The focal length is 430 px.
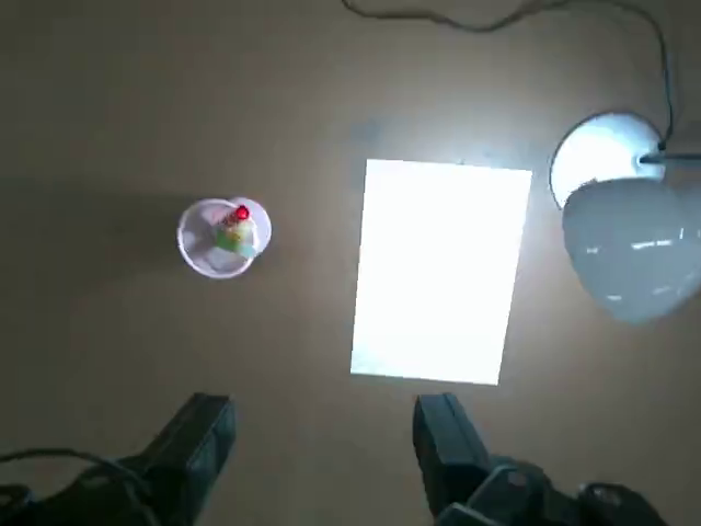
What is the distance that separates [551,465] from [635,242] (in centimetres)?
50.4

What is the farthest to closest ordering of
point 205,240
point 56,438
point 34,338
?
1. point 56,438
2. point 34,338
3. point 205,240

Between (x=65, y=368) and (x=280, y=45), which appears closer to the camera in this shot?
(x=280, y=45)

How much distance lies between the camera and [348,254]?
0.568 metres

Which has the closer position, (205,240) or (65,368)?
(205,240)

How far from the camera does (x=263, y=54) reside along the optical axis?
512 millimetres

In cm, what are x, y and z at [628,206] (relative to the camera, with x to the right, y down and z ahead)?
(17.5, -3.9, 26.8)

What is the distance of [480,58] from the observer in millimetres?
507

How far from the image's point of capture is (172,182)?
551mm

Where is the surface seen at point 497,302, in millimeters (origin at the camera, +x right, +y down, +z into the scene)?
(196, 48, 578)

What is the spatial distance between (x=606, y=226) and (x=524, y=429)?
44.6 centimetres

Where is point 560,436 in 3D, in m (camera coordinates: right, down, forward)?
(0.306, 0.251, 0.624)

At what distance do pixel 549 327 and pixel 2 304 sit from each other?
30.36 inches

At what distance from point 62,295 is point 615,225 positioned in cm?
66.6

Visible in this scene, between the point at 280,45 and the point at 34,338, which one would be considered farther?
the point at 34,338

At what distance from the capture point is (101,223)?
1.859ft

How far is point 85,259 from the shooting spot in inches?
22.81

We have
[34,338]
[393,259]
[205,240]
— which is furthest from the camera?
[34,338]

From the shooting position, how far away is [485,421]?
0.621 meters

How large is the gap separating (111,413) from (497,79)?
715 mm

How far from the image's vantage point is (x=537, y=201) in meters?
0.545

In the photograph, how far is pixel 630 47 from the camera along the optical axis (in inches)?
19.67

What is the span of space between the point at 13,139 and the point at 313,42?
0.408 m
